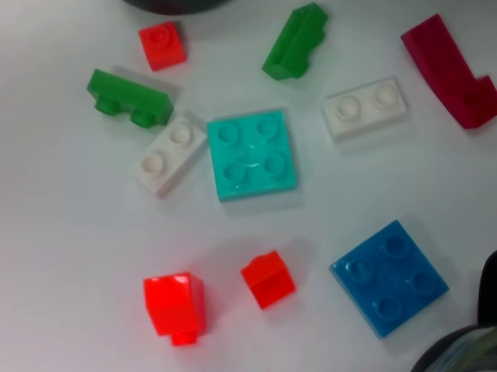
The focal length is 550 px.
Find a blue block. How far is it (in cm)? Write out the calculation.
Location: (385, 275)
Edge pixels: (363, 243), (415, 314)
Span in the image = √((415 − 363)² + (314 − 243)²) = 88 px
Actual span ≈ 3.1 cm
Depth = focal length × actual span ÷ span in the image = 550 × 3.1 ÷ 88 = 19.4 cm
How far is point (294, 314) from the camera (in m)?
0.21
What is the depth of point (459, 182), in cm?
22.7
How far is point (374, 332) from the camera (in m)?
0.21
